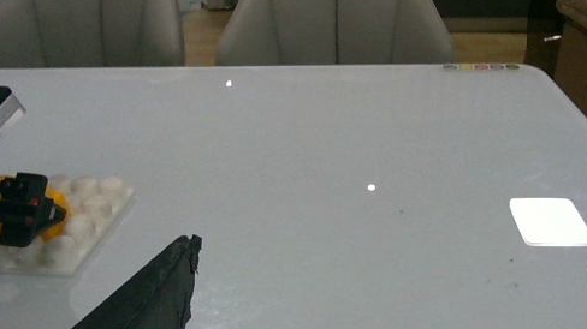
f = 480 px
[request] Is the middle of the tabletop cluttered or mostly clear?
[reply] Mostly clear
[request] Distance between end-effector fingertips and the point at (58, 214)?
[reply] 44.8 cm
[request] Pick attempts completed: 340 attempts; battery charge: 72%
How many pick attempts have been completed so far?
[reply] So far, 340 pick attempts have been completed.
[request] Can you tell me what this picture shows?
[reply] A glossy pale table holds a white bumpy tray with something orange on it at the left and a flat white piece at the right, with grey seats behind and dark gripper parts at the left and bottom edges.
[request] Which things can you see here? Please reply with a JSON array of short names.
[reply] ["pale glossy table", "white bumpy tray", "orange object", "flat white rectangle", "grey seats", "row of small coloured circles", "dark gripper parts"]
